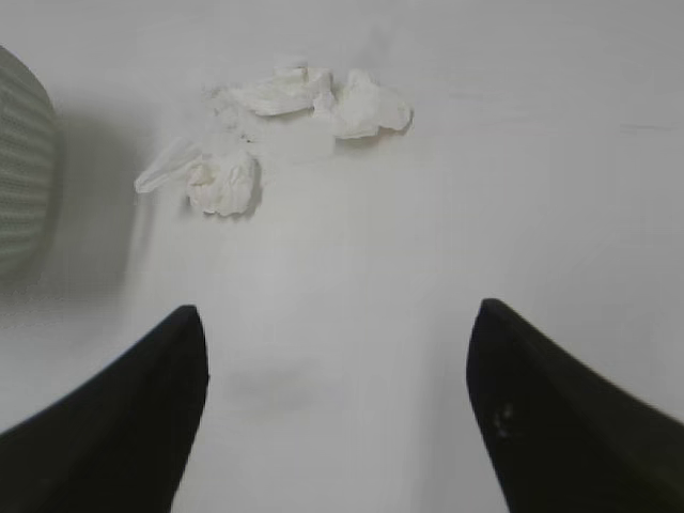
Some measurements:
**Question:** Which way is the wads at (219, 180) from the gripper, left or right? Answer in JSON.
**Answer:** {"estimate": "left"}

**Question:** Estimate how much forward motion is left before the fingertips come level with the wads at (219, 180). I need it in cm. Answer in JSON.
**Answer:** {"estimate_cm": 22.5}

